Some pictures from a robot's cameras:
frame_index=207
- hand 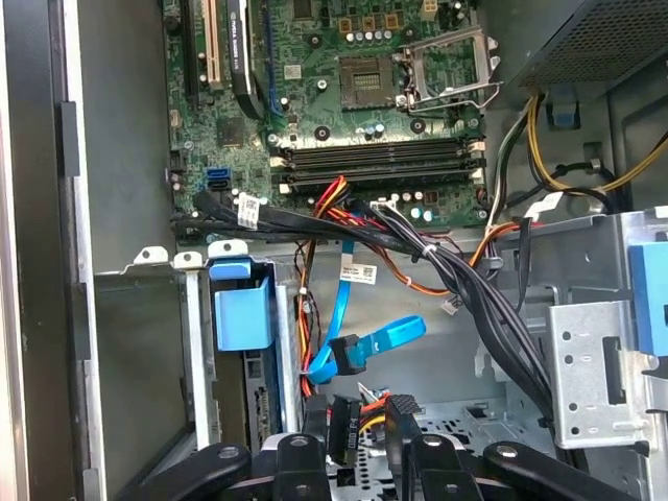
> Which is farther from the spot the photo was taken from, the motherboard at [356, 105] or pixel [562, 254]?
the motherboard at [356, 105]
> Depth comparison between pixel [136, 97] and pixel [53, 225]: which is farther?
pixel [136, 97]
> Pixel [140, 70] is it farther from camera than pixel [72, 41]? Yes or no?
yes
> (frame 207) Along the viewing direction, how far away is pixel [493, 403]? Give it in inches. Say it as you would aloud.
thirteen inches
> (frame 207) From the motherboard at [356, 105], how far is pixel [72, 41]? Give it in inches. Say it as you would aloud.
eight inches
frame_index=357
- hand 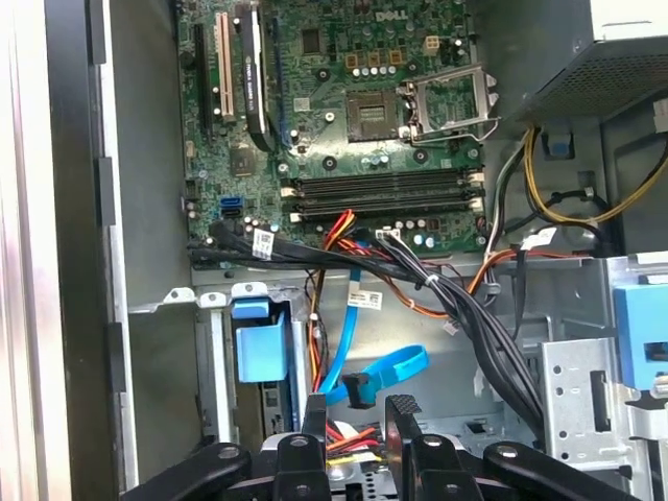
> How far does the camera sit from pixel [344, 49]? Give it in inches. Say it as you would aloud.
fourteen inches
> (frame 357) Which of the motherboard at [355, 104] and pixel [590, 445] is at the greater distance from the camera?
the motherboard at [355, 104]
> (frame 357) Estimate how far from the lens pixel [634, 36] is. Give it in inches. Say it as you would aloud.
eight inches
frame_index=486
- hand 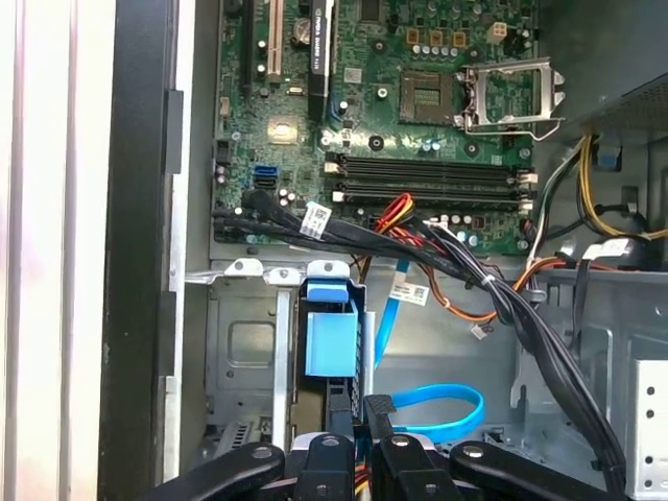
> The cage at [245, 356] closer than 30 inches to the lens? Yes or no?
yes
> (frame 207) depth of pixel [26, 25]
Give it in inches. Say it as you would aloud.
seven inches
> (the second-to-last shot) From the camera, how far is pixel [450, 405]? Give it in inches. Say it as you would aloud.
fourteen inches
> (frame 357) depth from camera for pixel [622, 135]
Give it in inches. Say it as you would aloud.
thirteen inches
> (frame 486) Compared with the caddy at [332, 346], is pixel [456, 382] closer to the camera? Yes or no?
no
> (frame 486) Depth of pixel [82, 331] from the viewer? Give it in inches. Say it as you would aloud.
twelve inches
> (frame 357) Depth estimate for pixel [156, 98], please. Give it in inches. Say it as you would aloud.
twelve inches
